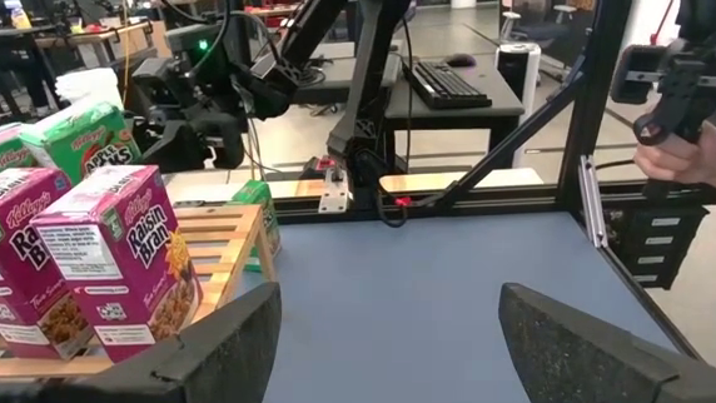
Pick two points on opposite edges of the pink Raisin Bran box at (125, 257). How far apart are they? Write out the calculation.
Actual size: about 7.6 cm
Edges: (71, 288), (177, 228)
Size in the image = sqrt((177 - 71)^2 + (288 - 228)^2) = 122 px
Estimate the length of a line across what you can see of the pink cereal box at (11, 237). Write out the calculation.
Actual size: about 12.8 cm
Edges: (2, 173), (30, 357)
Size in the image = sqrt((30 - 2)^2 + (357 - 173)^2) = 186 px
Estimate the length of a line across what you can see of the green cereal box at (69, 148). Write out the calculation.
Actual size: about 7.9 cm
Edges: (39, 162), (124, 124)
Size in the image = sqrt((124 - 39)^2 + (162 - 124)^2) = 93 px
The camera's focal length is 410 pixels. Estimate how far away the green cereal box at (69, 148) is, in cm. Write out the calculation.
Distance = focal length * actual size / size in the image = 410 * 7.9 / 93 = 34.8 cm
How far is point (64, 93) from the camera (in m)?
3.415
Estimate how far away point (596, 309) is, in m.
0.522
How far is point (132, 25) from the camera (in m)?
4.774
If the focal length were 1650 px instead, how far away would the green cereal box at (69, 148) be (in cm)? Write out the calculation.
Distance = focal length * actual size / size in the image = 1650 * 7.9 / 93 = 140.2 cm
